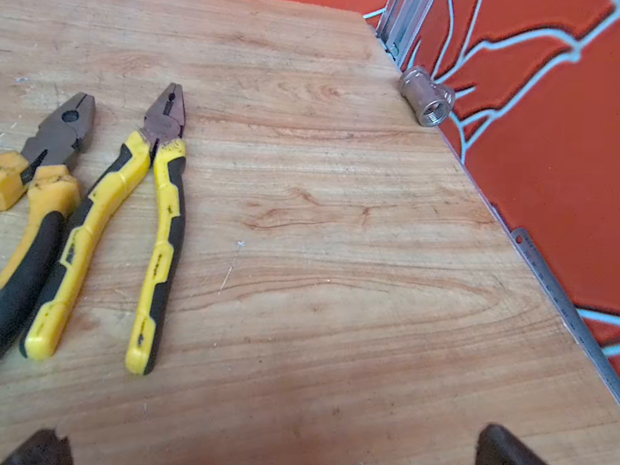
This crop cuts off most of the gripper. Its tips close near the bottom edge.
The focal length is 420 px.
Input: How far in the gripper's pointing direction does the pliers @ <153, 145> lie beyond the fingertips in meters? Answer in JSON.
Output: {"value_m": 0.167}
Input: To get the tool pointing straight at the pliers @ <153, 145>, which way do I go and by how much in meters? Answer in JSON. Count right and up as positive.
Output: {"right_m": -0.068, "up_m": 0.011}
